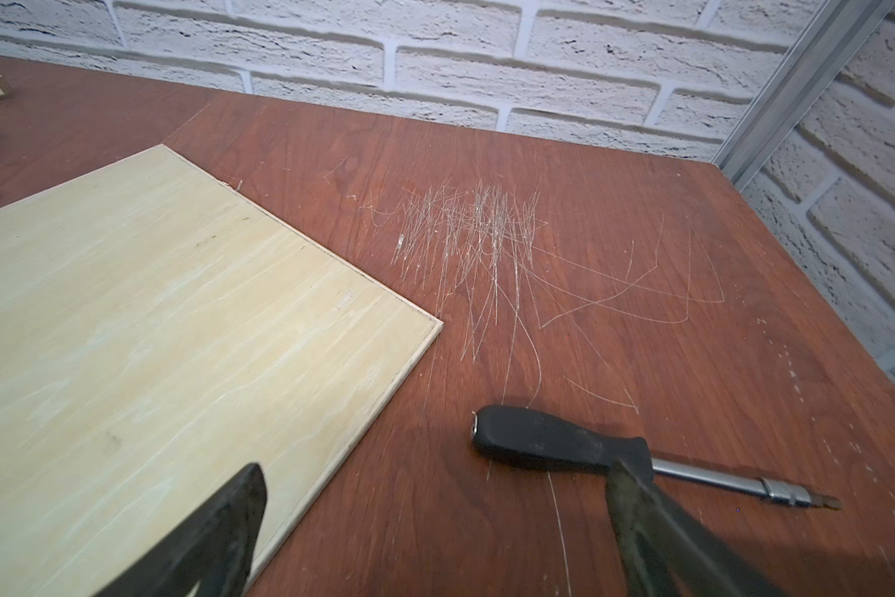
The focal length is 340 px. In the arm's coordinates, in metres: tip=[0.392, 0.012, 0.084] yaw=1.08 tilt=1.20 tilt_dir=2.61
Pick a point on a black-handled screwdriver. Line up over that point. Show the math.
Black-handled screwdriver: pixel (553, 438)
Spot straight below the gripper: (422, 531)
Offset right in the image ≈ 0.060 m
Offset up in the image ≈ 0.034 m
Image right, in the arm's axes = (cos(yaw), sin(yaw)) = (cos(1.08), sin(1.08)) = (0.471, 0.882)
Image up, in the arm's axes = (-sin(yaw), cos(yaw)) = (-0.882, 0.471)
Move = offset right * image right + offset up * image up = 0.060 * (0.471, 0.882) + 0.034 * (-0.882, 0.471) = (-0.002, 0.069) m
Goal = tip + move = (0.392, 0.012) + (-0.002, 0.069) = (0.390, 0.081) m
Length of the move = sqrt((-0.002)^2 + 0.069^2) = 0.069 m
Already lined up (within 0.02 m)? 0.069 >= 0.02, so no
